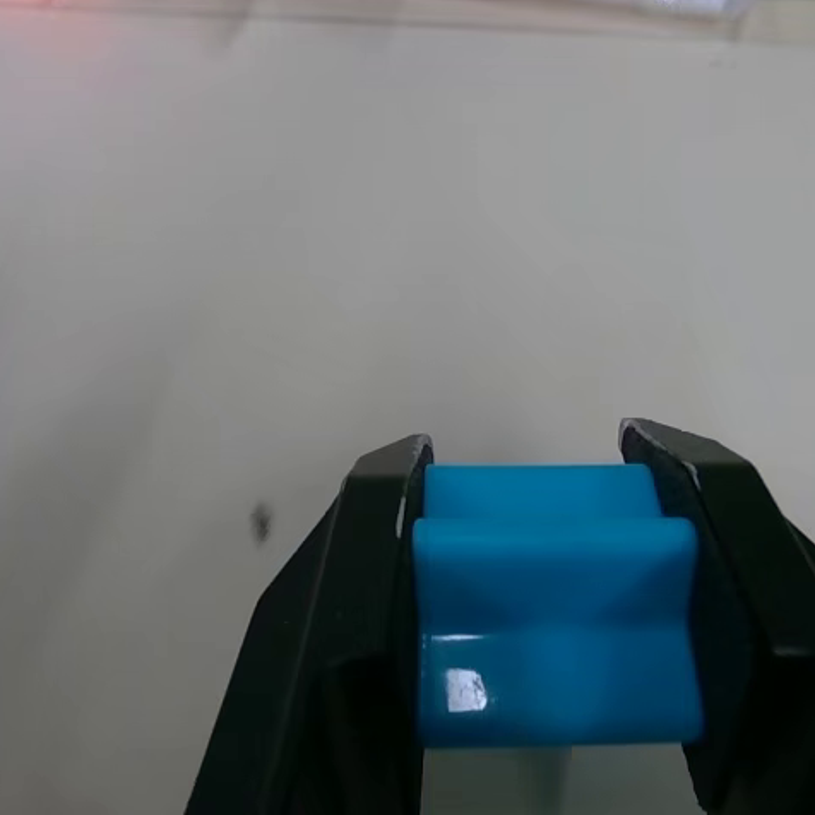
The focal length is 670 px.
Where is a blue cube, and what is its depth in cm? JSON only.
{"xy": [557, 627], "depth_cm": 6.9}
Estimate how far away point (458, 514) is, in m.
0.076
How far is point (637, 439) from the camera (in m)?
0.091
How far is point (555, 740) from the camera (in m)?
0.063
